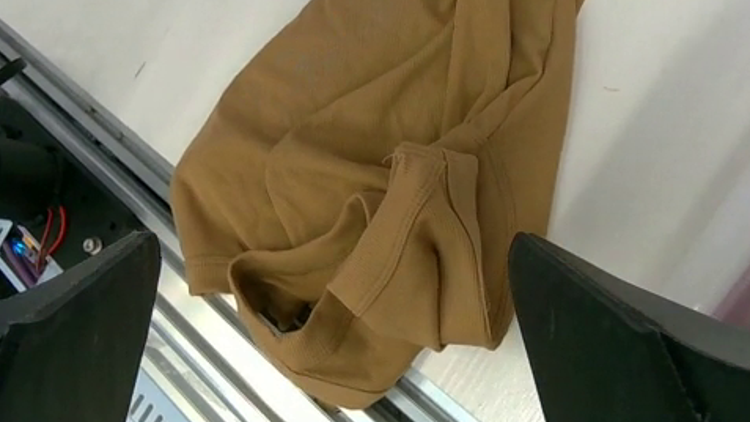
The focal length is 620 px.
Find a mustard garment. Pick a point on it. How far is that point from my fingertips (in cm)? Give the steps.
Where the fingertips would meet: pixel (332, 249), depth ≈ 14.9 cm
Mustard garment: pixel (359, 181), depth ≈ 34.8 cm
Ahead = object depth - fingertip depth = 34.8 - 14.9 = 19.9 cm
Right of the fingertips ≈ 1.3 cm
Down from the fingertips ≈ -1.2 cm
Straight-line distance = sqrt(ahead^2 + right^2 + down^2) = sqrt(19.9^2 + 1.3^2 + (-1.2)^2) = 20.0 cm
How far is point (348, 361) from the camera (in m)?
0.350
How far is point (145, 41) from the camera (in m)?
0.489
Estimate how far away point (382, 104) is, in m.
0.368
